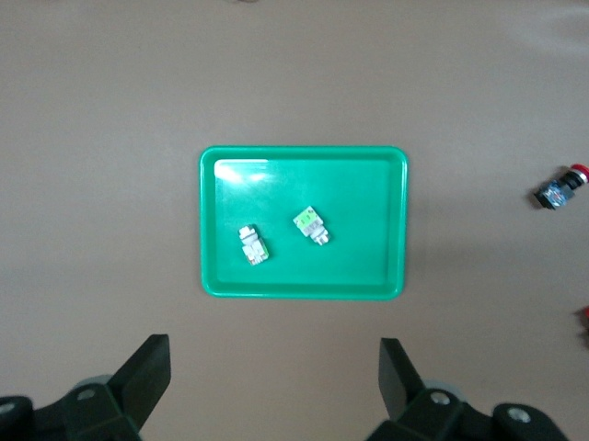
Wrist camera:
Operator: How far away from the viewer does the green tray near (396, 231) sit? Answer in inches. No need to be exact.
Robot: 23 inches
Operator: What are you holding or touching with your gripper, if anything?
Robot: Nothing
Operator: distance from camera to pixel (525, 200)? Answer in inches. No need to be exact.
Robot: 23 inches
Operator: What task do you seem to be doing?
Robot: Possibly sorting small objects with a tray
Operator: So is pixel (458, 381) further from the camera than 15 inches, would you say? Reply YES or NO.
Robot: YES
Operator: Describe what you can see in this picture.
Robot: A green tray holding two small whitish objects sits on a plain grey-beige surface, with a small dark object with a red end off to the right and two black gripper fingers at the bottom.
